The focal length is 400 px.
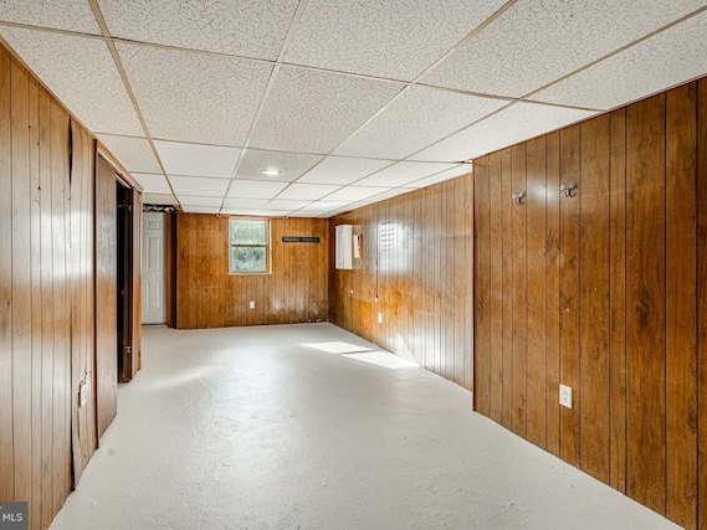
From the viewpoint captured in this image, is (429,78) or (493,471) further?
(493,471)

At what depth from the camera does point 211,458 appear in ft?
8.18

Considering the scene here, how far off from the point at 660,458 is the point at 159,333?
6.52m

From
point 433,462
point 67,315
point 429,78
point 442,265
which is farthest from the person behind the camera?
point 442,265

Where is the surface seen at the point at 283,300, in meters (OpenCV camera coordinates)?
(-1.33, 0.68, 7.59)

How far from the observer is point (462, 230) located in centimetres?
400

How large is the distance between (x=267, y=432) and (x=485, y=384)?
68.4 inches

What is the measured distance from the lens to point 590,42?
150 centimetres

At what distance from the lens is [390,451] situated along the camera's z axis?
2.62 metres

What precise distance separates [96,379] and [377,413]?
2043 millimetres

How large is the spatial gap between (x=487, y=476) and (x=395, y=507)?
642 millimetres

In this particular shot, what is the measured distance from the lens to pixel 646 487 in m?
2.09

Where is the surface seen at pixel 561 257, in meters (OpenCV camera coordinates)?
(1.30, -0.05, 2.58)

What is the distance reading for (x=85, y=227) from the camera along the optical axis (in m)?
2.42

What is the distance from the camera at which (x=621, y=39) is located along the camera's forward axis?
1474 mm

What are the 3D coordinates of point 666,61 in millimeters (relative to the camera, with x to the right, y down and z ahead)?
(1250, -816, 1658)

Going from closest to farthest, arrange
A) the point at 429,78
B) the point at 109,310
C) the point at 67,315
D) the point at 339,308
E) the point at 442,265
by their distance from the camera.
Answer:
the point at 429,78 → the point at 67,315 → the point at 109,310 → the point at 442,265 → the point at 339,308

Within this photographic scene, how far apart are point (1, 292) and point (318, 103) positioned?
5.11ft

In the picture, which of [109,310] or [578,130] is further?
[109,310]

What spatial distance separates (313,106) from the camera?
206 centimetres

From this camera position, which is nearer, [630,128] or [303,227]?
[630,128]

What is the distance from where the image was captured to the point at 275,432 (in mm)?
2871

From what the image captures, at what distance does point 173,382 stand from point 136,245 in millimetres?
1480
